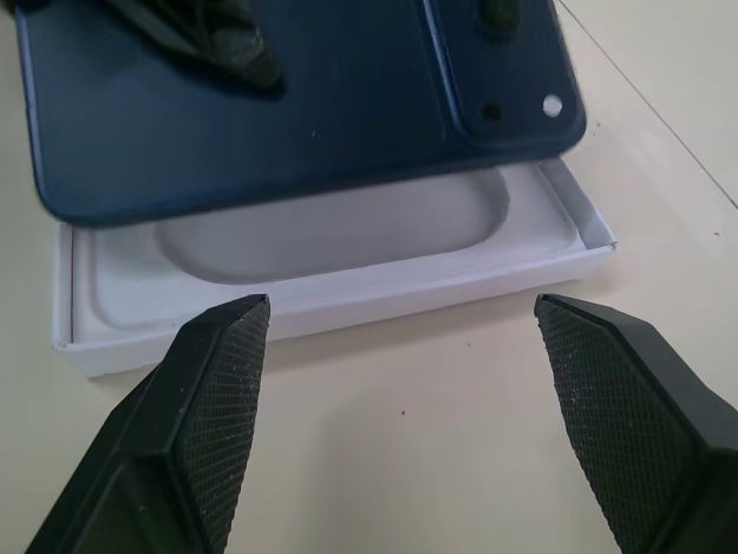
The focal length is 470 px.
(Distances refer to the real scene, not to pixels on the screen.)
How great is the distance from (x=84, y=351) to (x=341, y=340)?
78 mm

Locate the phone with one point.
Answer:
[286, 102]

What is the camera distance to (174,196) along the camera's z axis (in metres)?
0.126

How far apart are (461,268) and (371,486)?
0.270 ft

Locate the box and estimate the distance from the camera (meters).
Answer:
[344,273], 0.166 meters

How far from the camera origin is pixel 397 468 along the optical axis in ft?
0.461

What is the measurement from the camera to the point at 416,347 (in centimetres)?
16.3

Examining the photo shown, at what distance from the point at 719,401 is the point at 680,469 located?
1.1 cm

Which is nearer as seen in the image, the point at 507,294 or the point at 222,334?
the point at 222,334

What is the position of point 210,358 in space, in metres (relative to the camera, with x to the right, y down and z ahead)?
(-0.023, 0.012, 0.069)

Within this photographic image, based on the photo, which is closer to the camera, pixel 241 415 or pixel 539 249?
pixel 241 415

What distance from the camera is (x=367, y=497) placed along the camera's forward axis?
5.27 inches

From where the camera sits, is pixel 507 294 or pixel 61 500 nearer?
pixel 61 500

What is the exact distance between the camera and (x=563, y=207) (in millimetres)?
202

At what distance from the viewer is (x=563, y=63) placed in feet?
0.482

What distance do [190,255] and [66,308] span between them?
1.65 inches

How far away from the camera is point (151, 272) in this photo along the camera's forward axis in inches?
6.27

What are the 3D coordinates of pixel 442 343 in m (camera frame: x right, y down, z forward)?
(0.026, 0.023, 0.165)

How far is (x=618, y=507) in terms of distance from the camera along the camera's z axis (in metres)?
0.071
